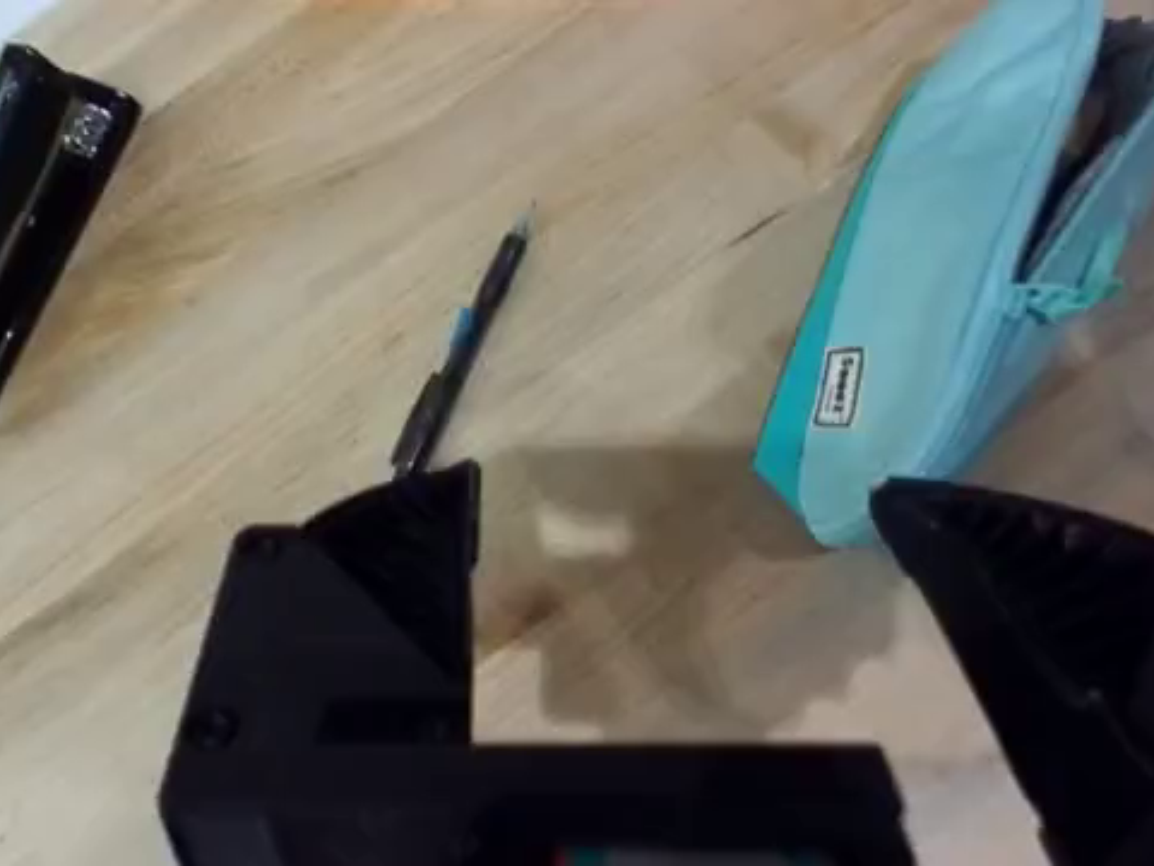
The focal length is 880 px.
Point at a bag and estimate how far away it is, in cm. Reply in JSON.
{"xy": [1013, 171], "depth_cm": 31.1}
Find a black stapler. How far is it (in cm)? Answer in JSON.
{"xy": [51, 123], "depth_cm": 40.7}
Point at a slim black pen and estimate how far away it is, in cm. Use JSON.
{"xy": [448, 381], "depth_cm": 40.2}
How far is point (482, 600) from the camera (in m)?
0.39
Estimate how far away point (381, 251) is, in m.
0.42
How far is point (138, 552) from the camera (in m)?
0.41
